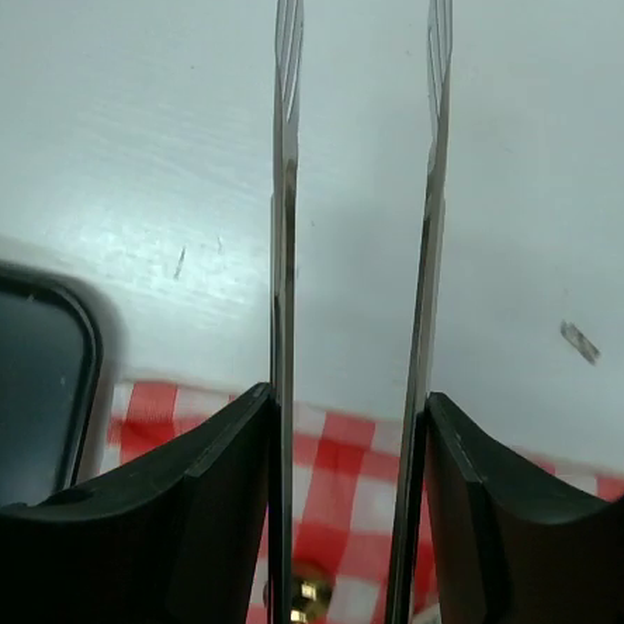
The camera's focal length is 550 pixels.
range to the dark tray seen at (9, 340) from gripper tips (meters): 0.241
